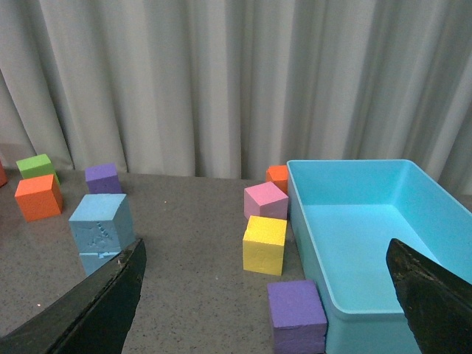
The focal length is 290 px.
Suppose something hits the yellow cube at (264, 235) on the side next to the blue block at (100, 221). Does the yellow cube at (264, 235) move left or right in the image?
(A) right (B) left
A

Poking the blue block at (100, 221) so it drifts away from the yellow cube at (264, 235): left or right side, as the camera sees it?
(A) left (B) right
B

